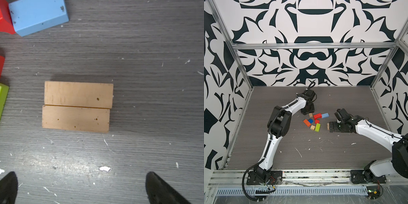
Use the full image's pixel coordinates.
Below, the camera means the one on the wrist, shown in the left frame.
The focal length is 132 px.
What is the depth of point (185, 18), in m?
0.136
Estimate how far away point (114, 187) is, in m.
0.159
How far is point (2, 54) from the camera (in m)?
0.167
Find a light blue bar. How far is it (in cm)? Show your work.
Location: (38, 10)
Endpoints: (12, 20), (65, 2)
Apparent span = √((65 − 12)² + (20 − 2)²) = 56 px
True span ≈ 6.0 cm
Depth = focal length × true span / apparent span = 132 × 6.0 / 56 = 14.1 cm
